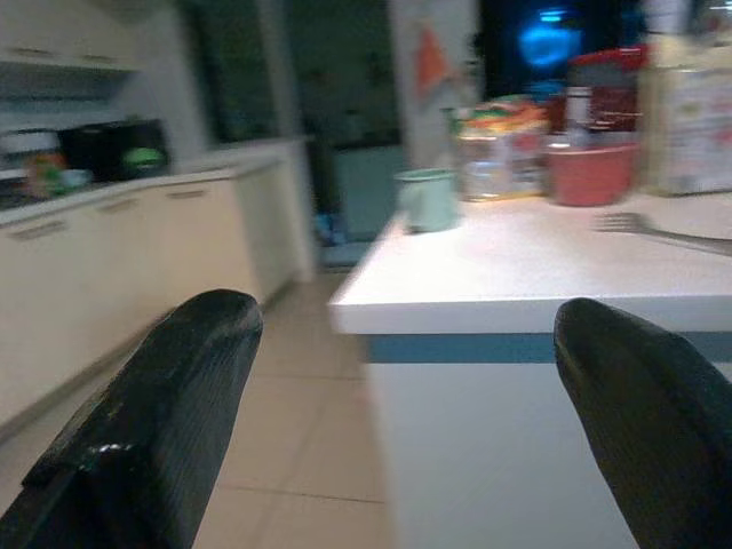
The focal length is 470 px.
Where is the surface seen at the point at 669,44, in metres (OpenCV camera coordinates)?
(0.405, -0.311, 0.632)

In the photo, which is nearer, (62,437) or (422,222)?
(62,437)

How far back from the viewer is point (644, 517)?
7.2cm

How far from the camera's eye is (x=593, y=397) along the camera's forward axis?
0.09 m

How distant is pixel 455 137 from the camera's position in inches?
30.74

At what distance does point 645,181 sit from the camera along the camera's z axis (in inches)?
27.10

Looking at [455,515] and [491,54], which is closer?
[455,515]

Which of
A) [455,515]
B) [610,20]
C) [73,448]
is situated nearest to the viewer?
[73,448]

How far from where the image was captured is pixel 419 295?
44.5 cm

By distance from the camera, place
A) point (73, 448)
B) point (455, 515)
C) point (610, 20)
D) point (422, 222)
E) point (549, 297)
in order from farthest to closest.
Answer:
point (610, 20) > point (422, 222) > point (455, 515) > point (549, 297) > point (73, 448)

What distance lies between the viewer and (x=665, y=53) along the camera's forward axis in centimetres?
62.3

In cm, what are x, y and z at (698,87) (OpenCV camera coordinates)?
(42.1, -23.9, 59.9)

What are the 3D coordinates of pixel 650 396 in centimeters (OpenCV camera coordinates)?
(4.1, 1.8, 6.9)

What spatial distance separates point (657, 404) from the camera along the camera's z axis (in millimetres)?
67

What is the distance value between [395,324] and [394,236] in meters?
0.24

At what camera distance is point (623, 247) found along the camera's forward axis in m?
0.49

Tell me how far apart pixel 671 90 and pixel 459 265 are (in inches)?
15.41

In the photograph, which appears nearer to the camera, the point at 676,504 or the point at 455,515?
the point at 676,504

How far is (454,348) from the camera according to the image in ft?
1.48

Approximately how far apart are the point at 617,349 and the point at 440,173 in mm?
613

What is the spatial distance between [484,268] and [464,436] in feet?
0.59

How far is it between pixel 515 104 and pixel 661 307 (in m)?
0.54

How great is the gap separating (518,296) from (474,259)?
0.12 metres
